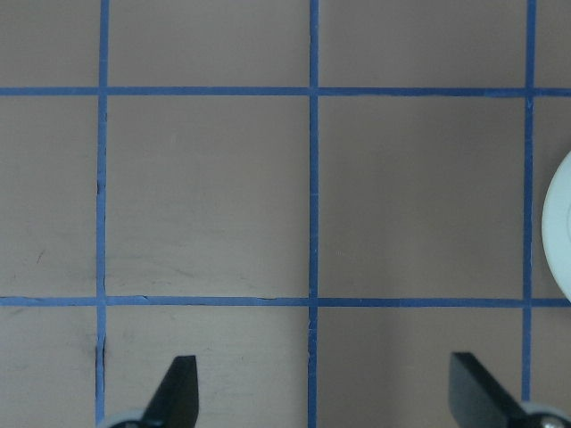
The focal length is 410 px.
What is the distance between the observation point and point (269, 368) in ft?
1.532

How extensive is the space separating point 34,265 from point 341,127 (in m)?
0.384

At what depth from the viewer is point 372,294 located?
1.529 ft

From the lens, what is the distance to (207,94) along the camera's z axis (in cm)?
46.9

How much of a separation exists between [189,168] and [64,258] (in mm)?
176

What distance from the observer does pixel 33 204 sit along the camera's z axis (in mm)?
471

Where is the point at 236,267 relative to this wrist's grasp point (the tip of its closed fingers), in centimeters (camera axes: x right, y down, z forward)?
(-7.1, 0.4, 30.7)

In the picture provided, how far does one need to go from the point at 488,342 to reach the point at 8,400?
55.1cm

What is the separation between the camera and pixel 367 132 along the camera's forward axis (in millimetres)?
467

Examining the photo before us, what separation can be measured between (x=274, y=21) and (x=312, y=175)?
0.590ft

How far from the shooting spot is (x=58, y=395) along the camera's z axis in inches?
18.51

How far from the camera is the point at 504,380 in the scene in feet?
1.520

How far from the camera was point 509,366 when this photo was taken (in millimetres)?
463

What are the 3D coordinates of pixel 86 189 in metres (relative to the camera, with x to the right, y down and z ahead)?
(-0.232, -0.027, 0.470)

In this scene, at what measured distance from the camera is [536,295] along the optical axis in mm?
463

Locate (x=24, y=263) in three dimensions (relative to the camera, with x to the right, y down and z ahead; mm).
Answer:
(-303, 57, 471)

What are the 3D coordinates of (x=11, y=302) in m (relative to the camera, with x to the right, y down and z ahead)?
(-0.319, 0.103, 0.471)

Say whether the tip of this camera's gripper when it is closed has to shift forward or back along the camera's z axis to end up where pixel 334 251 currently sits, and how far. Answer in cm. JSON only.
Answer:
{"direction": "forward", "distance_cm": 30.6}

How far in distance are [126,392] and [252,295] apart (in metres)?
0.182

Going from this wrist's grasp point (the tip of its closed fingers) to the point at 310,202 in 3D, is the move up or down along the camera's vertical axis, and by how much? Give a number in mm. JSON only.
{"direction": "up", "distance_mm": 70}

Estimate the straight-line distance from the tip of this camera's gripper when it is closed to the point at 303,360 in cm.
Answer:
32.5
